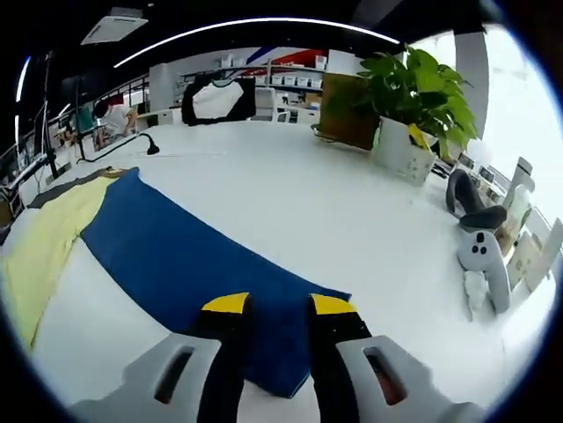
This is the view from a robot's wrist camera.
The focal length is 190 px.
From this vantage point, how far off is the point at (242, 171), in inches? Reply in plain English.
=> It's 12.5in away.
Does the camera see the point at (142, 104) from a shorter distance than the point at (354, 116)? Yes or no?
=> no
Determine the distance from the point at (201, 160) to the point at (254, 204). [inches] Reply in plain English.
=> Best guess: 8.2in.
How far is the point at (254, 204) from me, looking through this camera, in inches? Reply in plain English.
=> Close to 9.1in.
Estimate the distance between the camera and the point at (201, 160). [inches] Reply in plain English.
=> Looks like 14.0in.
